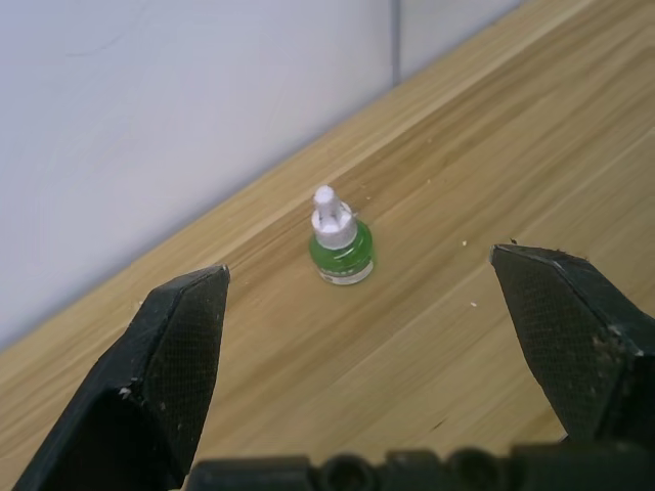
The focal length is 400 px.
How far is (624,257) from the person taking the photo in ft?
0.803

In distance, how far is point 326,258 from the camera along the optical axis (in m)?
0.266

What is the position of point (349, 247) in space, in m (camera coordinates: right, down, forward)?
(0.014, 0.001, 0.259)

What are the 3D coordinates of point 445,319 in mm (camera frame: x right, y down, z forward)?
(72, 46, 249)

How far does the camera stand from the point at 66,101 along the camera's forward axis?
248mm

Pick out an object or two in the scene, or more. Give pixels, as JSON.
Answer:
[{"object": "new bottle", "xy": [340, 242]}]

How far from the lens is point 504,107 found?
33.3 centimetres

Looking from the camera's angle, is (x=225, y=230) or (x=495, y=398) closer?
(x=495, y=398)

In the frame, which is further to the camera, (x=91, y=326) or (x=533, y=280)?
(x=91, y=326)

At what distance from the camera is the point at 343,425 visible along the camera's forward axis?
0.230m

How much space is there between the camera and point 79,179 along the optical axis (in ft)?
0.937

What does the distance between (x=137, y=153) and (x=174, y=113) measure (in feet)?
0.134

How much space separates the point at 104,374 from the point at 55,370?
0.291 metres

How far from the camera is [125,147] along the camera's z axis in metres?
0.290

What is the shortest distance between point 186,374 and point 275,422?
0.184 m

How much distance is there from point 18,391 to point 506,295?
1.112ft

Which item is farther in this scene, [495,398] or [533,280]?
[495,398]

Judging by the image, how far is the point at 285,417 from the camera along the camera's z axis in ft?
0.785
